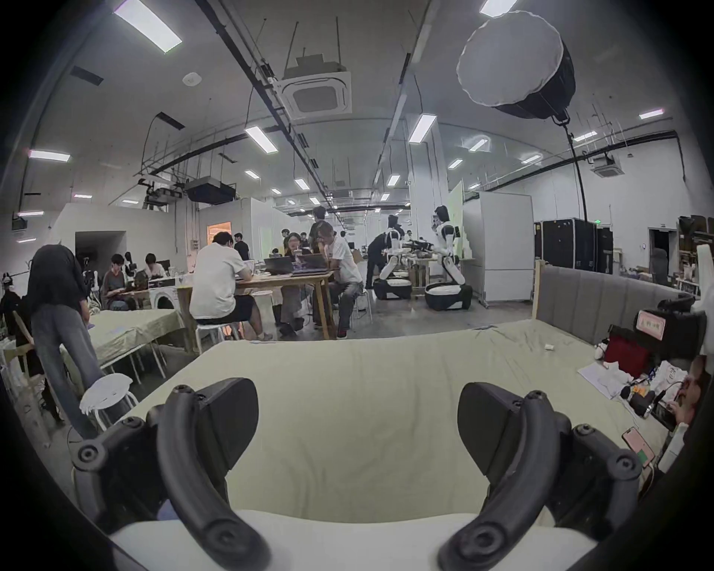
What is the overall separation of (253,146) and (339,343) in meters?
7.077

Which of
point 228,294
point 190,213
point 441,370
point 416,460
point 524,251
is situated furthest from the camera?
point 190,213

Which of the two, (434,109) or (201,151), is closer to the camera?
(201,151)

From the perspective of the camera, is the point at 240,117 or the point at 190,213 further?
the point at 190,213

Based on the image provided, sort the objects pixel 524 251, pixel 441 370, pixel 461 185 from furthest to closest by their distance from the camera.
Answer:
1. pixel 461 185
2. pixel 524 251
3. pixel 441 370

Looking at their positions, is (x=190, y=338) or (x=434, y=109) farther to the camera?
(x=434, y=109)

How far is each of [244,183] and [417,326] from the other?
7.617 metres

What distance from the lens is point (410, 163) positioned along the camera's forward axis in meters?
5.455

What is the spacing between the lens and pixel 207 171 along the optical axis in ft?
17.307

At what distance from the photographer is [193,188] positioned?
14.852 feet

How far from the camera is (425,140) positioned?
16.813 feet

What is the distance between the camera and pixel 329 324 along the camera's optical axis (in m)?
2.397

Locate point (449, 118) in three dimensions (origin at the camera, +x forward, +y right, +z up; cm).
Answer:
(455.1, 269.8, 495.5)

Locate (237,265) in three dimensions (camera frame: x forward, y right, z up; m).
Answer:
(1.609, -1.016, 0.178)

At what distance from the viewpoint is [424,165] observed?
5319mm

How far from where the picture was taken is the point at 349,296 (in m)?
2.165

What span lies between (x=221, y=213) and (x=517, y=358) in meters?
8.052

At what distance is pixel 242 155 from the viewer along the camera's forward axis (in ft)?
18.680

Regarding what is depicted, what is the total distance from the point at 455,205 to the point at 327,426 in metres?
3.961

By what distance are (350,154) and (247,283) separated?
680.0 cm

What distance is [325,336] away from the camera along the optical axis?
74.87 inches

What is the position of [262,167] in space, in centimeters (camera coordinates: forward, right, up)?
(641.4, -345.5, 429.9)

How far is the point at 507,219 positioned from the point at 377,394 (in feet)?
10.800
